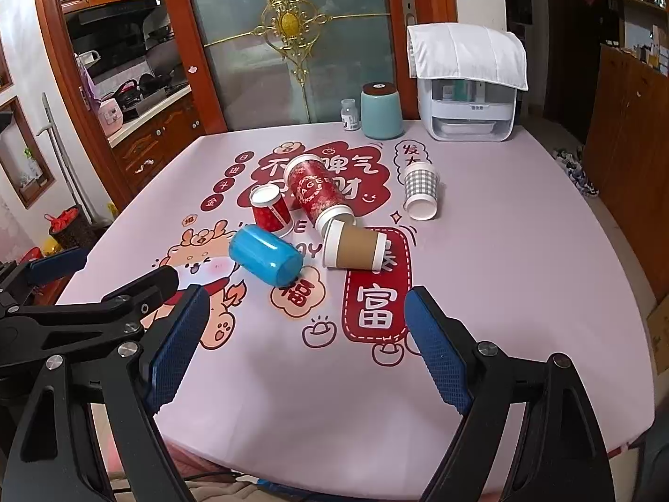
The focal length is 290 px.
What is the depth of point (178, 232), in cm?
57.4
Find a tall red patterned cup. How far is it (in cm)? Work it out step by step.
Pixel: (308, 178)
Endpoints: (300, 205), (335, 183)
Span in the image = sqrt((335 - 300)^2 + (205 - 183)^2) = 41 px
Actual span: about 6.8 cm
Distance = focal length * actual span / span in the image = 290 * 6.8 / 41 = 48.1 cm
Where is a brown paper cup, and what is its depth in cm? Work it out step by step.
Pixel: (350, 246)
Endpoints: (324, 241), (384, 258)
Span in the image = sqrt((384 - 324)^2 + (258 - 241)^2) = 62 px
Actual span: about 8.5 cm
Distance = focal length * actual span / span in the image = 290 * 8.5 / 62 = 39.8 cm
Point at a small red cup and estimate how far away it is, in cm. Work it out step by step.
Pixel: (271, 214)
Endpoints: (254, 218), (286, 205)
Span in the image = sqrt((286 - 254)^2 + (218 - 205)^2) = 35 px
Actual span: about 5.9 cm
Distance = focal length * actual span / span in the image = 290 * 5.9 / 35 = 48.9 cm
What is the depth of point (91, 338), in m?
0.084
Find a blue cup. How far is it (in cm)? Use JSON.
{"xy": [274, 261], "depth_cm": 39.7}
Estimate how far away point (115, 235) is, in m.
0.615
